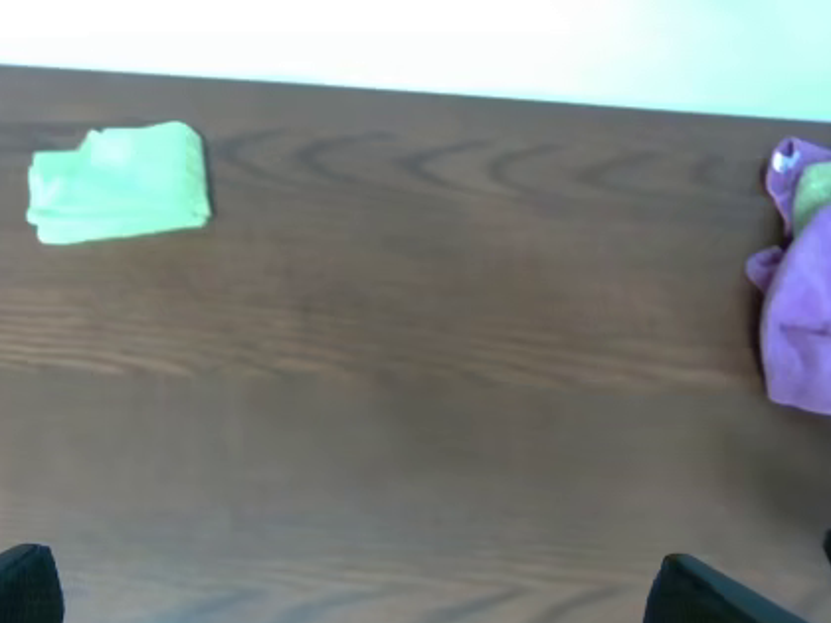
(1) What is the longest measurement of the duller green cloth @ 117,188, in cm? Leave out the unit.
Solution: 16
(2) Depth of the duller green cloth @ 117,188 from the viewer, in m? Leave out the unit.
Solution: 0.60
